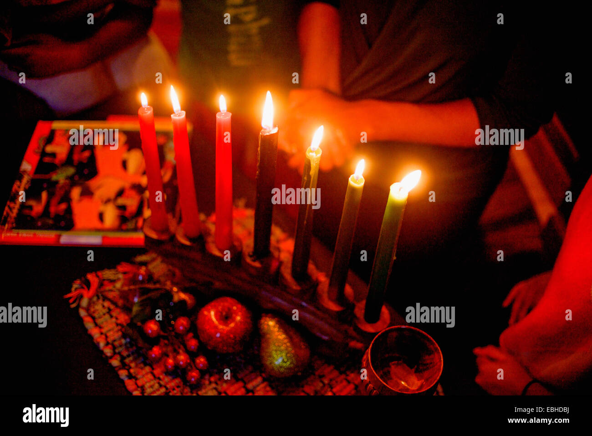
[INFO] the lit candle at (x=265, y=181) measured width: 2 cm
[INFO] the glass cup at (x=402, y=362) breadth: 8 cm
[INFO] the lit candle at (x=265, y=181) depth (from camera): 55 cm
